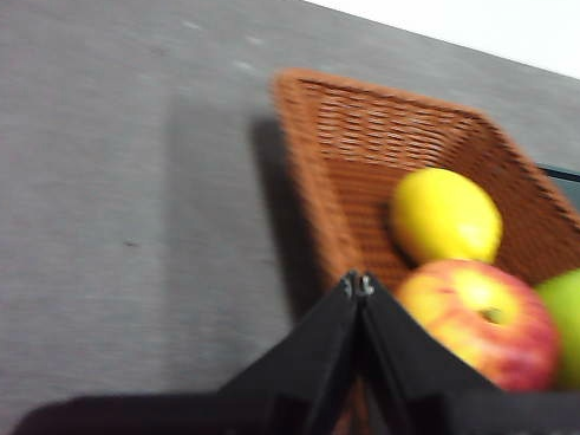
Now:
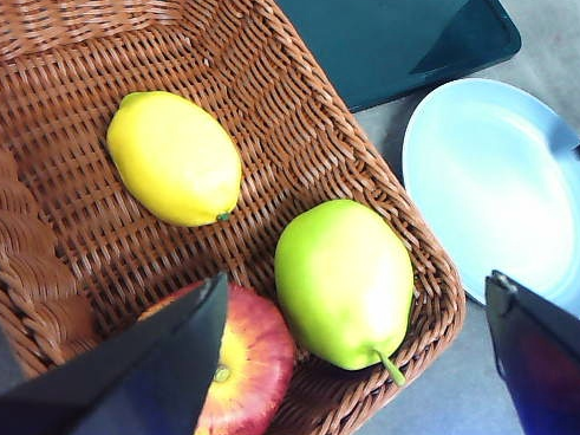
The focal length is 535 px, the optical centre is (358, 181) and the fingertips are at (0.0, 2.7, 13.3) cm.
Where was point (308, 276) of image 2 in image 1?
[571, 299]
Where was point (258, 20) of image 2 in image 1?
[517, 172]
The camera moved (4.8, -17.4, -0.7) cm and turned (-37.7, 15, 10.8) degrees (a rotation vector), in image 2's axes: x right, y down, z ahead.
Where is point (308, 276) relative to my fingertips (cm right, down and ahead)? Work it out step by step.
Match in image 1: (571, 299)
Lens distortion: small
Without the rotation = (571, 299) rotated by (37.7, -15, -10.8) degrees = (413, -99)
Parallax in y = -99 − 276 = -375 px
Pixels from centre = -99 − 181 = -280 px
Depth = (focal length × move down − pixels from centre × move ahead) / parallax = (535 × (-17.4) − (-280) × (-0.7)) / (-375) = (-9309 − 196) / (-375) = -9505 / (-375) = 25.3 cm
Right of the camera = (x − centre x) × depth / focal length = (308 − 358) × 25.3 / 535 = -2.4 cm
Down from the camera = (y − centre y) × depth / focal length = (276 − 181) × 25.3 / 535 = 4.5 cm
Offset = (right, down, depth) − fingertips = (-2.4, 4.5, 25.3) − (0.0, 2.7, 13.3) = (-2.4, 1.8, 12.0) cm
Between the fingers? no
